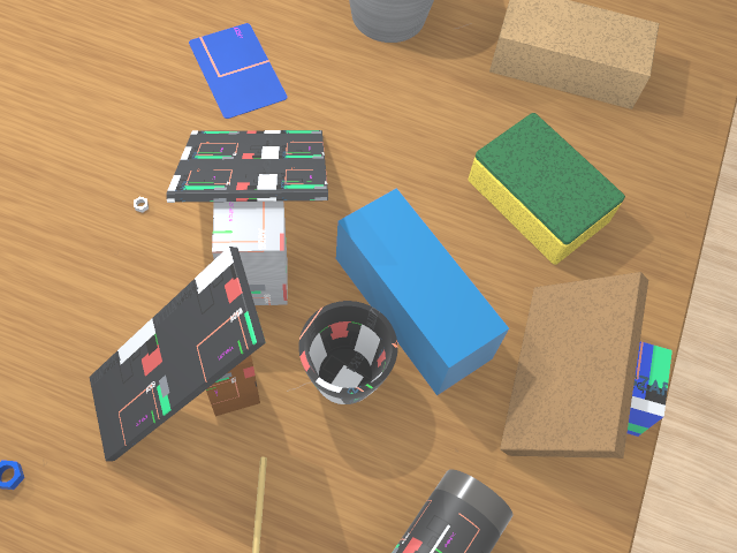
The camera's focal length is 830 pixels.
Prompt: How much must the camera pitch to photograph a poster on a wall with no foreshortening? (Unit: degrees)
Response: 64

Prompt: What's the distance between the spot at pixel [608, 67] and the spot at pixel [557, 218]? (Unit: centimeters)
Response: 14.7

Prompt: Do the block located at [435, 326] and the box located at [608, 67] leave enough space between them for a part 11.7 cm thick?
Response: yes

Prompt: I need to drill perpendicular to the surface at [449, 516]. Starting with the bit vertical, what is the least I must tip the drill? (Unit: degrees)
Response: 20

